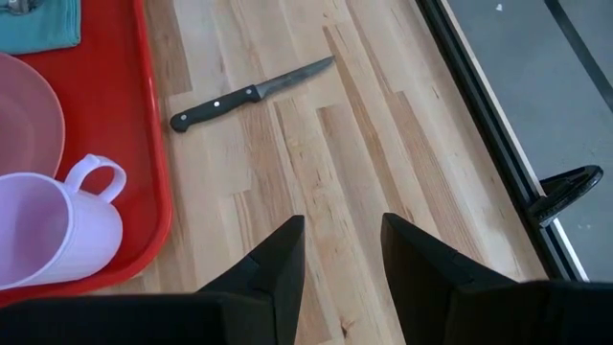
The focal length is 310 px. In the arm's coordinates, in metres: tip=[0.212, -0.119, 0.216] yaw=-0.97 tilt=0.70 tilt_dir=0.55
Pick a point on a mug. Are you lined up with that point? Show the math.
Mug: at (75, 229)
Where the gripper would land if it went straight down: (313, 264)
Error right in the image ≈ -0.187 m
Error up in the image ≈ 0.019 m
Image right, in the arm's axes = (cos(yaw), sin(yaw)) = (cos(-0.97), sin(-0.97)) = (0.565, -0.825)
Image up, in the arm's axes = (-sin(yaw), cos(yaw)) = (0.825, 0.565)
Move = error right × image right + error up × image up = -0.187 × (0.565, -0.825) + 0.019 × (0.825, 0.565) = (-0.090, 0.165) m
Target = tip + move = (0.212, -0.119) + (-0.090, 0.165) = (0.122, 0.046) m
Length of the move = √((-0.090)² + 0.165²) = 0.188 m
Lined up (within 0.02 m)? 0.188 ≥ 0.02, so no
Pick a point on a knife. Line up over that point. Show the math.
Knife: at (252, 94)
Where the gripper would land if it went straight down: (313, 264)
Error right in the image ≈ -0.072 m
Error up in the image ≈ 0.189 m
Image right, in the arm's axes = (cos(yaw), sin(yaw)) = (cos(-0.97), sin(-0.97)) = (0.565, -0.825)
Image up, in the arm's axes = (-sin(yaw), cos(yaw)) = (0.825, 0.565)
Move = error right × image right + error up × image up = -0.072 × (0.565, -0.825) + 0.189 × (0.825, 0.565) = (0.115, 0.166) m
Target = tip + move = (0.212, -0.119) + (0.115, 0.166) = (0.327, 0.047) m
Length of the move = √(0.115² + 0.166²) = 0.202 m
Already lined up (within 0.02 m)? 0.202 ≥ 0.02, so no
